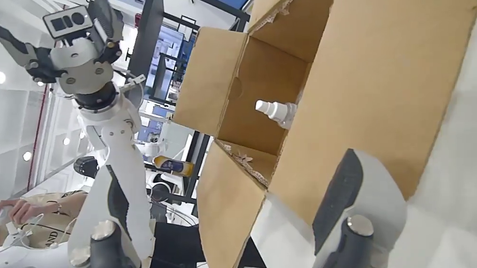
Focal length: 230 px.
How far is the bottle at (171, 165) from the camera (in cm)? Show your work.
Actual size: about 17.7 cm
Endpoints: (153, 161), (192, 170)
Size in pixels = sqrt((192 - 153)^2 + (170 - 161)^2) = 40 px
Distance from the camera = focal length * actual size / size in pixels = 230 * 17.7 / 40 = 101.8 cm
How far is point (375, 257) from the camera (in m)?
0.074
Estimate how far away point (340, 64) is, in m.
0.170
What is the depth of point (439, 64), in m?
0.109
